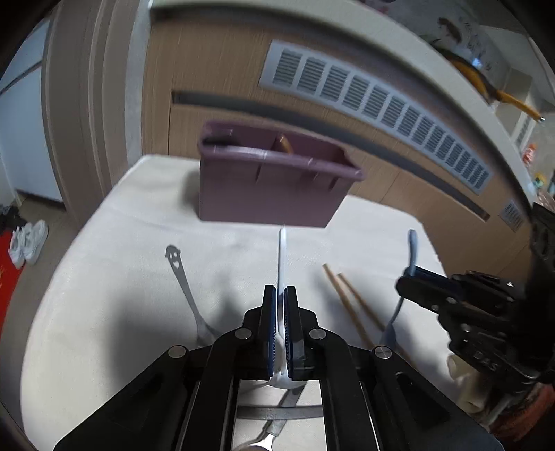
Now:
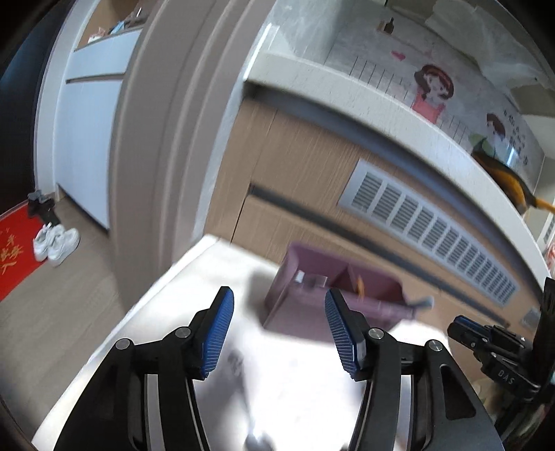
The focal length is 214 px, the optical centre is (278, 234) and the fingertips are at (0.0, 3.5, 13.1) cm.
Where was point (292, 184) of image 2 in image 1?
[210, 79]
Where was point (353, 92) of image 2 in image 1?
out of view
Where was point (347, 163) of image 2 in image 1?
[261, 45]
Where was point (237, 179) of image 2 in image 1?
[160, 94]
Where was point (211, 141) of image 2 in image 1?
[122, 64]
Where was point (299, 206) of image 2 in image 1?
[222, 98]
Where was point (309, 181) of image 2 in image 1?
[226, 71]
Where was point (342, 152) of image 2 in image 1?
[254, 37]
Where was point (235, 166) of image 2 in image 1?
[155, 83]
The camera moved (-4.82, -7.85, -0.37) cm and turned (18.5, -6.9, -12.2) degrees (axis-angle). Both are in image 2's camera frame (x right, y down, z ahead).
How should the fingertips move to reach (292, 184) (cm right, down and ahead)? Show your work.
Match in image 1: (210, 79)
Lens distortion: too large to triangulate
Estimated depth ≈ 32.8 cm
Right of the camera ≈ 2.1 cm
Down from the camera ≈ -7.9 cm
Offset = (right, down, depth) - fingertips = (2.1, -7.9, 32.8) - (0.0, 3.5, 13.1) = (2.1, -11.4, 19.7) cm
Between the fingers? no
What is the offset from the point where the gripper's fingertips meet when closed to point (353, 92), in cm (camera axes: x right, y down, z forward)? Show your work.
Match in image 1: out of view, so can't triangulate
Estimated depth ≈ 22.7 cm
Right of the camera ≈ 10.1 cm
Down from the camera ≈ -19.0 cm
Offset = (right, down, depth) - fingertips = (10.1, -19.0, 22.7) - (0.0, 3.5, 13.1) = (10.1, -22.5, 9.6) cm
Between the fingers? no
